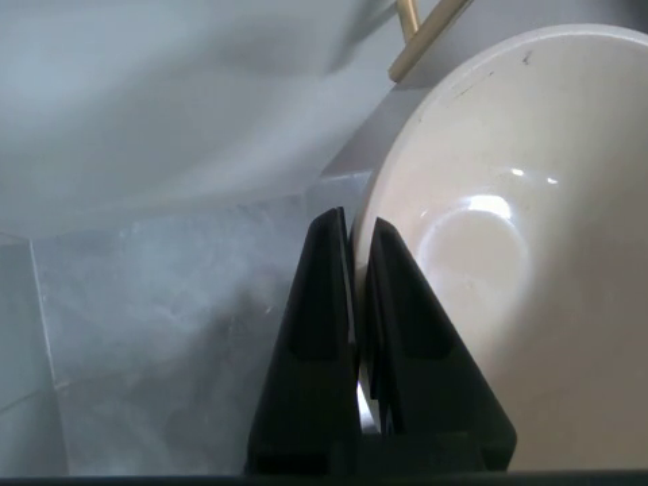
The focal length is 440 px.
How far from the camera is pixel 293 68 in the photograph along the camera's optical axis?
0.277 meters

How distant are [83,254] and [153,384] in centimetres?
23.9

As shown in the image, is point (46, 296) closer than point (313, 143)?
No

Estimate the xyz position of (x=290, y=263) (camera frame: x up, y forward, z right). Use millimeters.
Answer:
(-38, 790, -59)

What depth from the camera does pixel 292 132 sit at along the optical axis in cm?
40.0

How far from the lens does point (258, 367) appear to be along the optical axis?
76.6cm

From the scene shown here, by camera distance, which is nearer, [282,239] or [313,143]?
[313,143]

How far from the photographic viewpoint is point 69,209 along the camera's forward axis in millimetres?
513

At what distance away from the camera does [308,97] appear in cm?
33.1

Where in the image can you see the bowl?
(564, 258)

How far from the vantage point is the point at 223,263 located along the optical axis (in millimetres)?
757

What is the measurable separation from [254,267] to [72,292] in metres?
0.291

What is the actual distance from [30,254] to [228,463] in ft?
1.533

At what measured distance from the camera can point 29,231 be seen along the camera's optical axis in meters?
0.592

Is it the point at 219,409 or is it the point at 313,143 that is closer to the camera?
the point at 313,143

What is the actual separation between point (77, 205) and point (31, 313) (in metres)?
0.257

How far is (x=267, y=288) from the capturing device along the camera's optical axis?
0.776m

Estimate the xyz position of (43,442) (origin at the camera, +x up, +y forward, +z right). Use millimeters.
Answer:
(-283, 614, -398)
